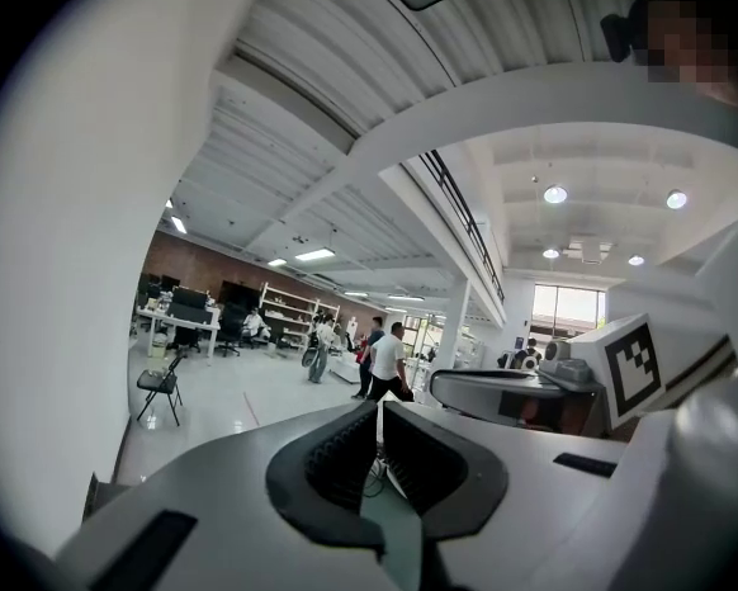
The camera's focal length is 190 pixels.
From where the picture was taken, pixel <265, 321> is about 542 centimeters away.
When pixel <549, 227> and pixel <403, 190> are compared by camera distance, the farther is pixel <549, 227>.
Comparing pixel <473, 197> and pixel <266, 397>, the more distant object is pixel <473, 197>.
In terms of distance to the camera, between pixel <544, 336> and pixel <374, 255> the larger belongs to pixel <544, 336>.
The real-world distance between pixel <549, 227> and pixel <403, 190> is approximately 651 centimeters.
